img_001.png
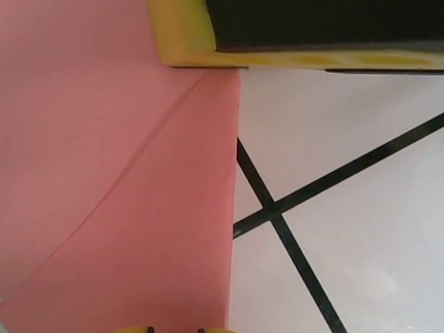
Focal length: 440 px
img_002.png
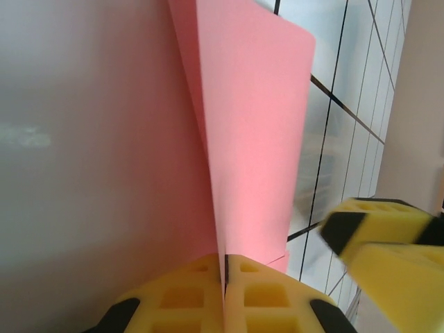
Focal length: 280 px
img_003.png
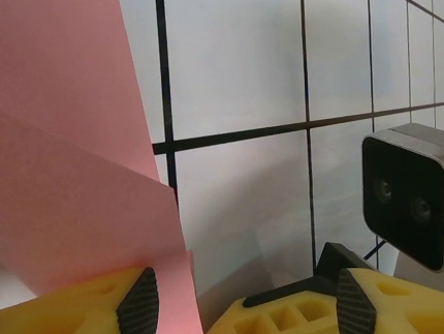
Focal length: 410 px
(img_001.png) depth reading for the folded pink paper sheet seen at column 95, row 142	12.6 cm
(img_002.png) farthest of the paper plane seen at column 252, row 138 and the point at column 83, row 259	the paper plane seen at column 252, row 138
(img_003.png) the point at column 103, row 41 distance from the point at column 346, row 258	13.3 cm
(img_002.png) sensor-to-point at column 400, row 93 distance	55.5 cm
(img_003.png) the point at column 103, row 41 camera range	11.5 cm
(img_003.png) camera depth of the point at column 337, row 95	24.5 cm
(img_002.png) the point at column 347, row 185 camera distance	29.6 cm
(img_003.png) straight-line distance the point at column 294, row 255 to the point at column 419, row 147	9.6 cm
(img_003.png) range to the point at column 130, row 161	12.7 cm
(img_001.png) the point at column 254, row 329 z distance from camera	12.3 cm
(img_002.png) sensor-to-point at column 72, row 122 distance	5.8 cm
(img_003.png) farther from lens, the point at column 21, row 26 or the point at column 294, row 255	the point at column 294, row 255
